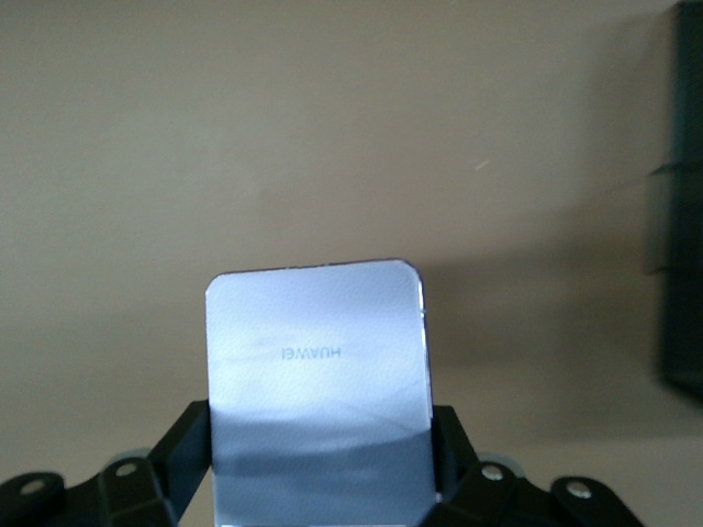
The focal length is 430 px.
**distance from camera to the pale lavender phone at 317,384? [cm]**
I'd estimate 13.9 cm.

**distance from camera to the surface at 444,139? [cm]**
I'd estimate 36.2 cm.

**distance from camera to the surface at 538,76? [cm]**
I'd estimate 35.5 cm.

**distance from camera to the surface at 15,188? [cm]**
I'd estimate 36.5 cm.

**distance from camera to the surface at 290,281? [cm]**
I'd estimate 14.9 cm.

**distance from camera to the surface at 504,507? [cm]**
I'd estimate 9.6 cm.

